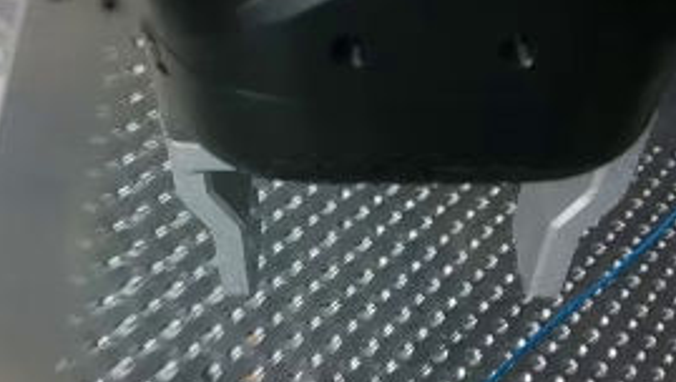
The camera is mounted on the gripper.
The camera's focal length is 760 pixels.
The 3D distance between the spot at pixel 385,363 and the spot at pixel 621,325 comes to 15.9 cm.
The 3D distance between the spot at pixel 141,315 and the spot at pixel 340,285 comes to 10.4 cm.
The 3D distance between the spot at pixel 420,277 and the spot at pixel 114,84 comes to 19.8 cm.
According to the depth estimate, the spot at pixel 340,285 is 39.8 cm from the camera.
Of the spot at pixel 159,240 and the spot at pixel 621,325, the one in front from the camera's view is the spot at pixel 159,240.
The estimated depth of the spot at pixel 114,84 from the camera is 41.9 cm.
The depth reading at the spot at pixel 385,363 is 38.3 cm.
